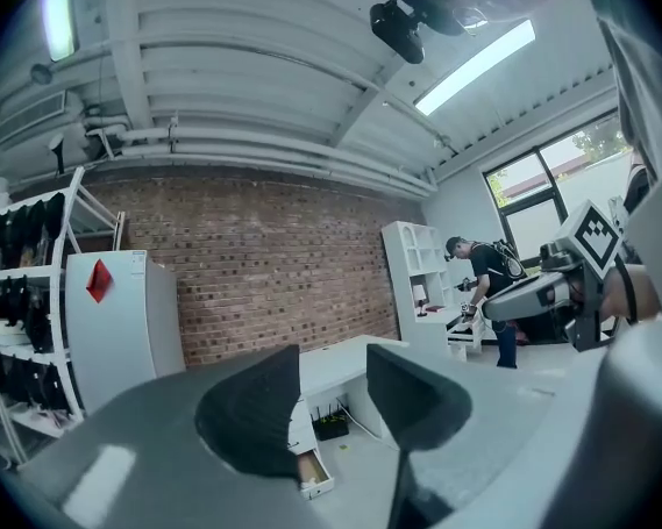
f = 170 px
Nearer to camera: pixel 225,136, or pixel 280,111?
Pixel 225,136
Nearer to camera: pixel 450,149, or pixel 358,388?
Pixel 358,388
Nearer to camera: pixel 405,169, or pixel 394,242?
Pixel 394,242
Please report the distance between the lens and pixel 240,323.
1.25 meters
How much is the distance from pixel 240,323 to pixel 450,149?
3.37 meters
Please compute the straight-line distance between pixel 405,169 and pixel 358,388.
2.95 meters
